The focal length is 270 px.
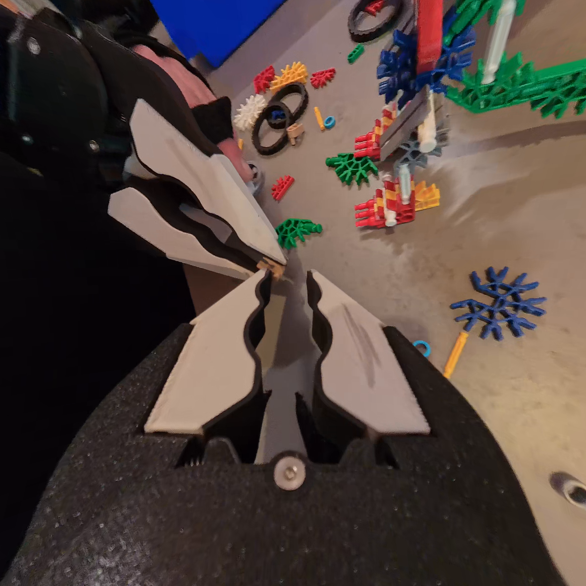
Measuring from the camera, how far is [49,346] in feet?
0.612

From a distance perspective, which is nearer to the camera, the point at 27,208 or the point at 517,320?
the point at 517,320

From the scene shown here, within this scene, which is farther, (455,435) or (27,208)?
(27,208)

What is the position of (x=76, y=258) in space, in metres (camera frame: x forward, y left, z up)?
(0.220, 0.177, 0.027)

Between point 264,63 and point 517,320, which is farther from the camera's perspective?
point 264,63

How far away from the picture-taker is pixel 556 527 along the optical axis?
0.359 ft

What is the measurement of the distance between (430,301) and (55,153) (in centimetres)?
22.1

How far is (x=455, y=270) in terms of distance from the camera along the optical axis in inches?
6.08

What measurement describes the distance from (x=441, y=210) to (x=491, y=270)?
0.159 ft

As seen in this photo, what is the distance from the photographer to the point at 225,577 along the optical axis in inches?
1.50

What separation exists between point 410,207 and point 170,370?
15.2 centimetres

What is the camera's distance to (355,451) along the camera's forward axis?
0.057 metres

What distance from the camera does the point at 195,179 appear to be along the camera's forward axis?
0.135 meters

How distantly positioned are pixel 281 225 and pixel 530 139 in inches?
6.28

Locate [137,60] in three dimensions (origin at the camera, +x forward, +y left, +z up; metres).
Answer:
(0.120, 0.068, 0.101)

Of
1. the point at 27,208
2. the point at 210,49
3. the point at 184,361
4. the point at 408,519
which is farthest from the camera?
the point at 210,49

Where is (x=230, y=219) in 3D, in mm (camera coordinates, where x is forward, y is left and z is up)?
(139, 32, 37)

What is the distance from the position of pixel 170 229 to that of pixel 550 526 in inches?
8.82

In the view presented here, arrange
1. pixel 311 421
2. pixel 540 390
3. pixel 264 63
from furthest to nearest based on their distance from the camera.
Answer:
pixel 264 63
pixel 311 421
pixel 540 390

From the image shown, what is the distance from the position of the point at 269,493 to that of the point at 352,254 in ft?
0.527

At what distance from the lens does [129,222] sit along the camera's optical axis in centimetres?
15.5

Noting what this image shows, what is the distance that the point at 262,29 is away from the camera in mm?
320

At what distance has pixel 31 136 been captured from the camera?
0.144 meters
